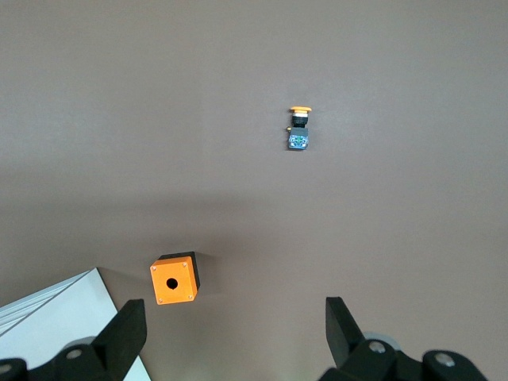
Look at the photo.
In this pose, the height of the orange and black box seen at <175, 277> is 6.3 centimeters.
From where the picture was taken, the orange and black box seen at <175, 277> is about 57.2 centimeters away.
